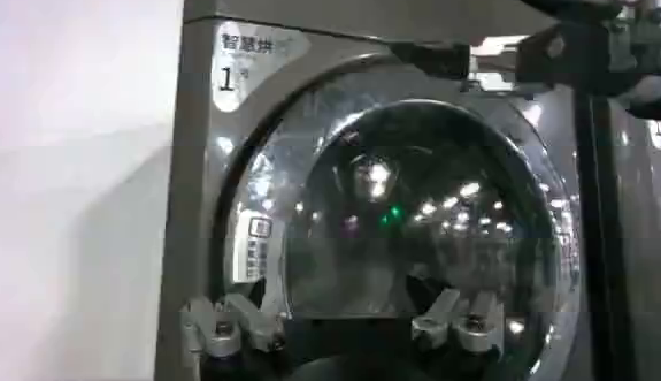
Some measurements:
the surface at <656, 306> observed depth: 65.1 cm.
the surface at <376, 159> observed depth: 56.2 cm.
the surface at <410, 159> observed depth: 57.4 cm.
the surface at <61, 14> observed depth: 124.2 cm.
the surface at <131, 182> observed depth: 122.0 cm.
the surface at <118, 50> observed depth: 128.1 cm.
